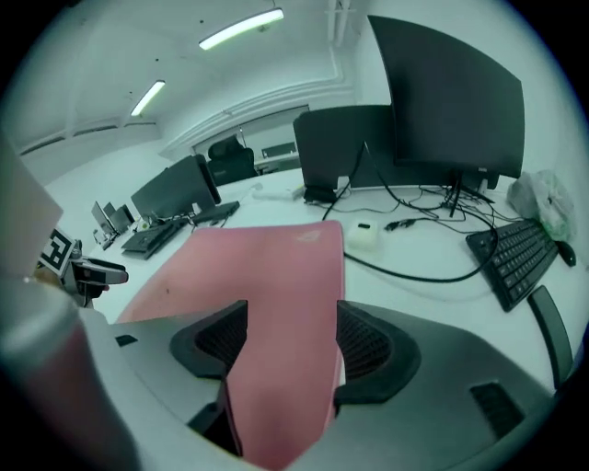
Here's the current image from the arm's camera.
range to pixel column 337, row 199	14.9 inches
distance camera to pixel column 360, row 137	12.1 inches
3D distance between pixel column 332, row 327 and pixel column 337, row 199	12.8 inches
